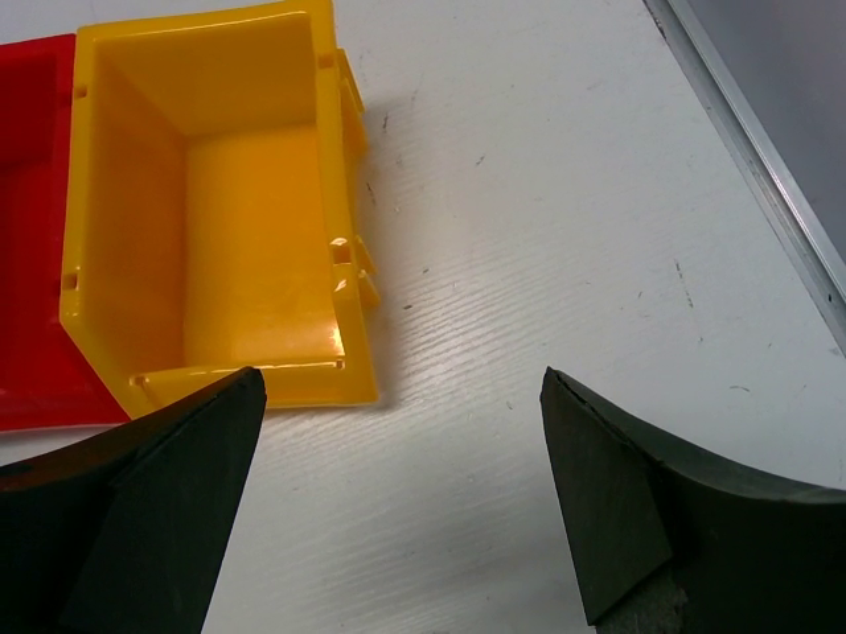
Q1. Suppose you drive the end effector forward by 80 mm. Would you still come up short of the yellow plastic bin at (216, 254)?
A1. yes

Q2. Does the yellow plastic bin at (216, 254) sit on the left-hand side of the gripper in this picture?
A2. yes

